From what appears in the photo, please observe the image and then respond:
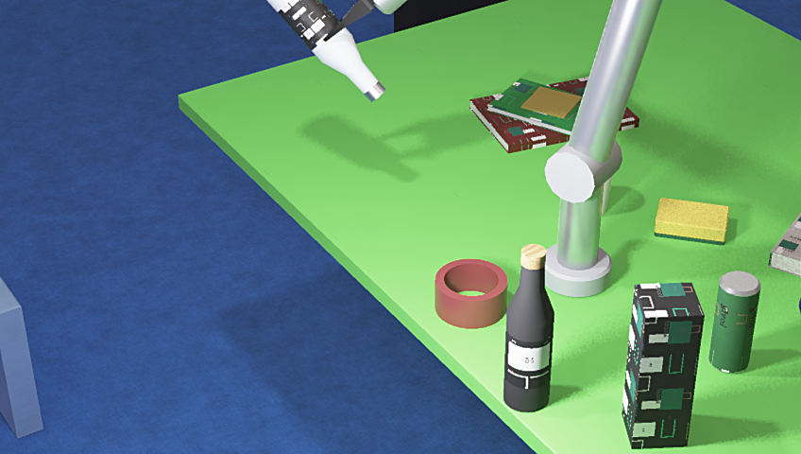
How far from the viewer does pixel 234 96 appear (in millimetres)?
2630

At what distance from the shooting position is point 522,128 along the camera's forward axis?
2503 millimetres

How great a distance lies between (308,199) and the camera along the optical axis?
2355mm

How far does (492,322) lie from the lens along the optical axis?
208.2cm

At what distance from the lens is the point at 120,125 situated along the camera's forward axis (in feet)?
13.934

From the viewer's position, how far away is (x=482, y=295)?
206.1cm

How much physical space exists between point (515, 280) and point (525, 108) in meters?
0.460

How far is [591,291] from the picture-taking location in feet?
6.990

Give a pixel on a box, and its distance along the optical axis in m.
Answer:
(661, 364), 1.799 m

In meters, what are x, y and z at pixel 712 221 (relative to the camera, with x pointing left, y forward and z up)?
(-0.464, 2.245, 0.008)

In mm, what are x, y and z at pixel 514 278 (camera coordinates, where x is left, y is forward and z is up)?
(-164, 2176, -74)

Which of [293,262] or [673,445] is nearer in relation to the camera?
[673,445]

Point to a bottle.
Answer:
(529, 337)

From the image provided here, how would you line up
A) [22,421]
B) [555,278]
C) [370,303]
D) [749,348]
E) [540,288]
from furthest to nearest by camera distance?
[370,303], [22,421], [555,278], [749,348], [540,288]

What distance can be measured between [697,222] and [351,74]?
558 millimetres

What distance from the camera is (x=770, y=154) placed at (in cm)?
246.0

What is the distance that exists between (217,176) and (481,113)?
63.01 inches

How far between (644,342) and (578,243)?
0.349 metres

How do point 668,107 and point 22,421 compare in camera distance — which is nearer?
point 668,107
